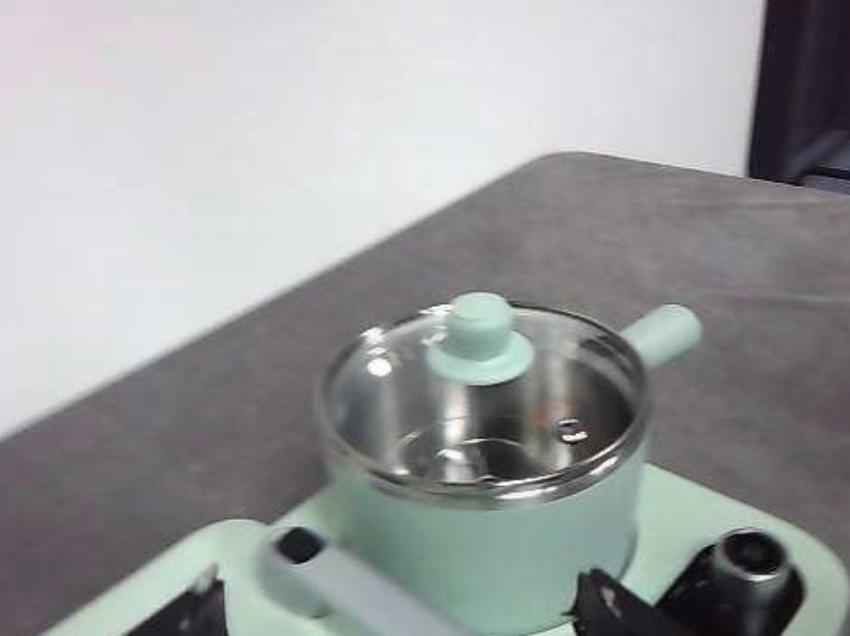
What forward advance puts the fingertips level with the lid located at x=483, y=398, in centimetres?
~24.9 cm

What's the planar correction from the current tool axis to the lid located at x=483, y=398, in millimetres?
right 36 mm; down 59 mm

